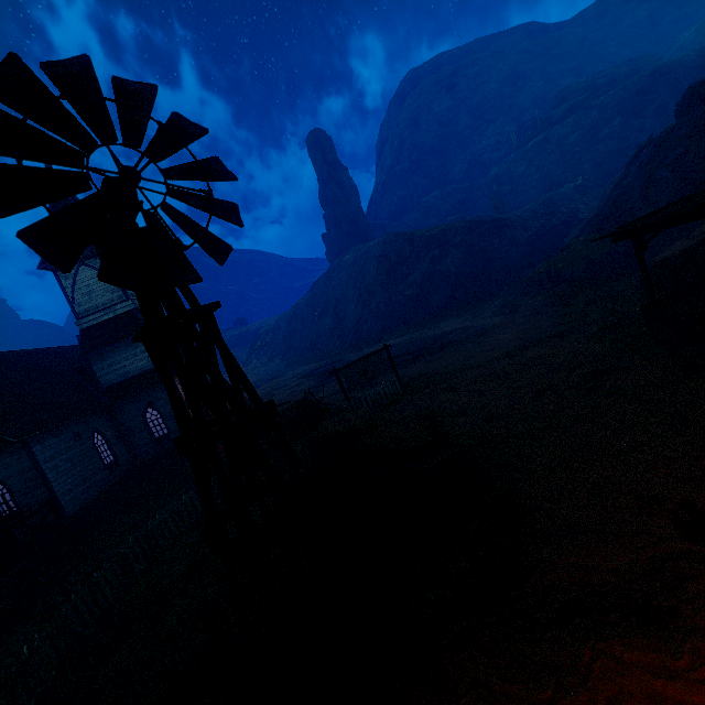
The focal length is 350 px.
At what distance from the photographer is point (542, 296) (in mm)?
24625

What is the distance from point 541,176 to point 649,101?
15.0m

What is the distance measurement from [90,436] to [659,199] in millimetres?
36044

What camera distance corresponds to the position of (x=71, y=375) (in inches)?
862

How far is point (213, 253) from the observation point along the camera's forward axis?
466 centimetres

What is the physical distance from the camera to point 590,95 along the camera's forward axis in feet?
191

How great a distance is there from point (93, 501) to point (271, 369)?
42.6 metres

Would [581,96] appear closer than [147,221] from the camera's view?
No

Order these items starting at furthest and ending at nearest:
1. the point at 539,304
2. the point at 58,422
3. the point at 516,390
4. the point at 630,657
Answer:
1. the point at 539,304
2. the point at 58,422
3. the point at 516,390
4. the point at 630,657

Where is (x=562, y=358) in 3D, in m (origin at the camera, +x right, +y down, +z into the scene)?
(7.61, 0.22, 12.79)

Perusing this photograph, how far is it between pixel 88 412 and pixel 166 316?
18.5 meters

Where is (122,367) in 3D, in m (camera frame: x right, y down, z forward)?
(-13.52, 0.88, 20.75)

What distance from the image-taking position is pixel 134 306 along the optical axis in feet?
68.3

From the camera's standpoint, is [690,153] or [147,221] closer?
[147,221]

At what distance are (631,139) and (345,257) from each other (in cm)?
4500

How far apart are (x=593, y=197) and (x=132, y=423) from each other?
56.3m

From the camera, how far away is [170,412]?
21.1 meters

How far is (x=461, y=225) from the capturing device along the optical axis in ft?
147

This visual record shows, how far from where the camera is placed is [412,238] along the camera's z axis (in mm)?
48438

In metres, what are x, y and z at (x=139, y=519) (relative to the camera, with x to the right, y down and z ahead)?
(-8.70, 6.81, 14.38)

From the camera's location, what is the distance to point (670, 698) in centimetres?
336

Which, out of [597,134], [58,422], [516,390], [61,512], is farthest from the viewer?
[597,134]
